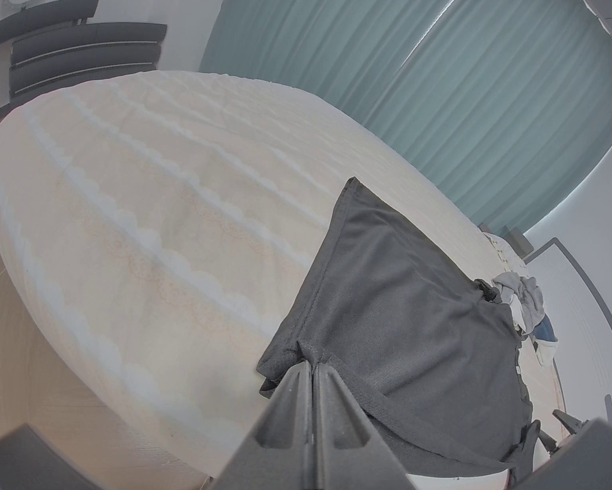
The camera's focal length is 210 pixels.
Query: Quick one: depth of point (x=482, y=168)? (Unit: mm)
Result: Roughly 1248 millimetres from the viewpoint.
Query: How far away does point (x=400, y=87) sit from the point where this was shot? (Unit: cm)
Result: Approximately 120.0 centimetres.
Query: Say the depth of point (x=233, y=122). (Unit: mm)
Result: 332 millimetres from the camera.
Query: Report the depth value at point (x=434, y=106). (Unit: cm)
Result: Estimated at 117.6 centimetres.
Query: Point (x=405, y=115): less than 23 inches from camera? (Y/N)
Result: N
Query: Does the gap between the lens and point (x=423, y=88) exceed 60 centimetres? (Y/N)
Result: Y
